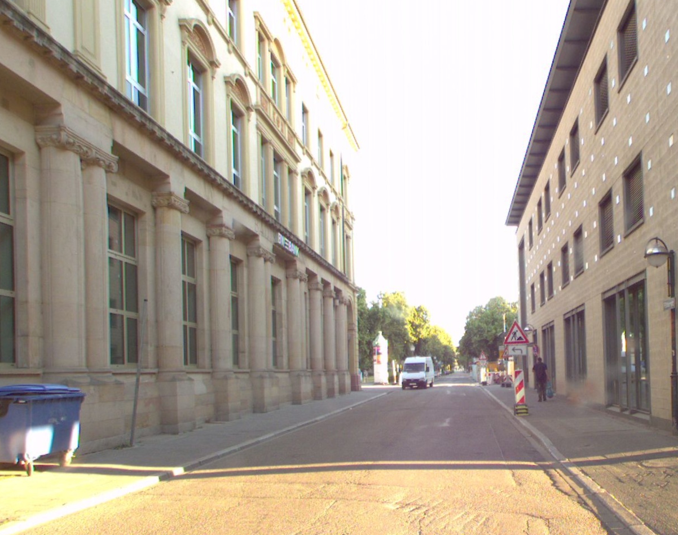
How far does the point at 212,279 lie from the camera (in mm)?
17942

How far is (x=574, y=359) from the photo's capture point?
18.7 metres

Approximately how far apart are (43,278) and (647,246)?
1192 cm

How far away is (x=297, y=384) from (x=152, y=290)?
1079 cm

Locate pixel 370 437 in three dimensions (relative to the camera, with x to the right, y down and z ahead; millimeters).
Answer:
(696, 3779, 12083)

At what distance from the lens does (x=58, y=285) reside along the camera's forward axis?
1130cm

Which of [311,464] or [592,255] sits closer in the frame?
[311,464]

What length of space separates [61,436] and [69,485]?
1360 mm

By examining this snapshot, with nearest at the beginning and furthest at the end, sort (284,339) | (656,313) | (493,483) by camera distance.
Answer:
1. (493,483)
2. (656,313)
3. (284,339)

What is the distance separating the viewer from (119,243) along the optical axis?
15.3m

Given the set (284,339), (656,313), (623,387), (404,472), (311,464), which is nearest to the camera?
(404,472)

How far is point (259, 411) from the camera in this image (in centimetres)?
1990

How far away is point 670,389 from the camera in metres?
9.28

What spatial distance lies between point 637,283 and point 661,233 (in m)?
2.02

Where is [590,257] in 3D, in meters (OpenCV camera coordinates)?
(7.78, -0.39, 16.17)

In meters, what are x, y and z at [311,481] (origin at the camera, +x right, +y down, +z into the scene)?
(-0.40, 2.98, 7.62)

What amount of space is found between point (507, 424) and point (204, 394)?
8.75 metres

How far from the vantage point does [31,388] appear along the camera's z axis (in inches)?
365

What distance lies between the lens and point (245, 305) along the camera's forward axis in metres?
20.5

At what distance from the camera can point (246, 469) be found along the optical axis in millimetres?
9187

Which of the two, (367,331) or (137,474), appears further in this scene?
(367,331)

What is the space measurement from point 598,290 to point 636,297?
2.77m

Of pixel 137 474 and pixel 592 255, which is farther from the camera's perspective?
pixel 592 255
